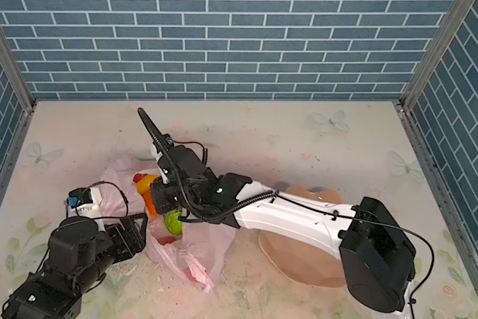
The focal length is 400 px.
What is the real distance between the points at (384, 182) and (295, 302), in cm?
42.1
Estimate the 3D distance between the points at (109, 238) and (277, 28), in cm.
70.1
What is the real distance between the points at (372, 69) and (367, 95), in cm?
11.3
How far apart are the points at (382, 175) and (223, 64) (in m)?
0.536
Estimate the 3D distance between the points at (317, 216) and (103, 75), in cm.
84.4
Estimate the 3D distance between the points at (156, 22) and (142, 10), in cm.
4.9
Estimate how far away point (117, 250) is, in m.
0.692
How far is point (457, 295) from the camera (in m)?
0.871
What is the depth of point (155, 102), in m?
1.258
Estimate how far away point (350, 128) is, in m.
1.181
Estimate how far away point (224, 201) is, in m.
0.628
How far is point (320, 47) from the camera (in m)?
1.121
